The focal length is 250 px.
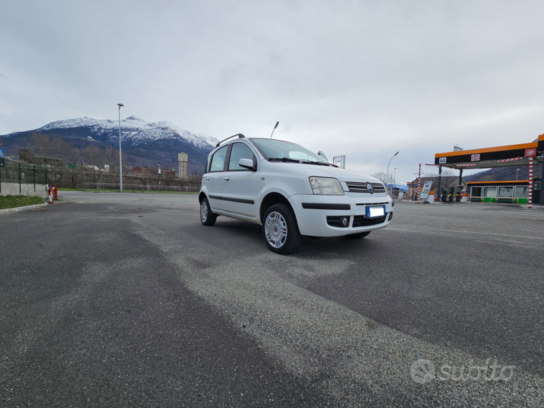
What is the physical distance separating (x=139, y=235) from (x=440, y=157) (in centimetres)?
2756

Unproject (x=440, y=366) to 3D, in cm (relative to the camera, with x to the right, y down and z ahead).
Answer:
(95, 92, 142)

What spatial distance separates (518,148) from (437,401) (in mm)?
25891

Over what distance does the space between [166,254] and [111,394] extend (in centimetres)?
240

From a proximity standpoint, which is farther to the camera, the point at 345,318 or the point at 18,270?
the point at 18,270

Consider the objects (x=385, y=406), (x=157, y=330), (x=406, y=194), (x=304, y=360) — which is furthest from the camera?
(x=406, y=194)

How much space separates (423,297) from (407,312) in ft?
1.27

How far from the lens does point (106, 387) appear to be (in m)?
1.25

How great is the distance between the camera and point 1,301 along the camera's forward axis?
2.10 m

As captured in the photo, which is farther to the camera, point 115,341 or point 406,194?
point 406,194

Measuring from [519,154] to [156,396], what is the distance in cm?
2696

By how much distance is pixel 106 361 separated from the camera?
1.42 meters

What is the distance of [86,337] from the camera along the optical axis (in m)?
1.64

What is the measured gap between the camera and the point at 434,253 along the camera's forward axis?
3693 mm

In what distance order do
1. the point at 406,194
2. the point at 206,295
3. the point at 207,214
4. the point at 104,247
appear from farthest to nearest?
the point at 406,194, the point at 207,214, the point at 104,247, the point at 206,295

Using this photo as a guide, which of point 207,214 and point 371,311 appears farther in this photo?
point 207,214

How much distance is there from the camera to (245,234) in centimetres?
502

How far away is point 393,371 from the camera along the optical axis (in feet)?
4.50

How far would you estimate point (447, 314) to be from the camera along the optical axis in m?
1.96

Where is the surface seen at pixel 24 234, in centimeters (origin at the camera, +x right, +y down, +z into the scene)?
(-457, 57, 463)

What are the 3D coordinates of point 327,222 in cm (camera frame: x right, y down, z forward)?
(71, 23, 322)

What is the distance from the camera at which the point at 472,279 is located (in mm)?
2672

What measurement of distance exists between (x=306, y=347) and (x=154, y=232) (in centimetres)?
434
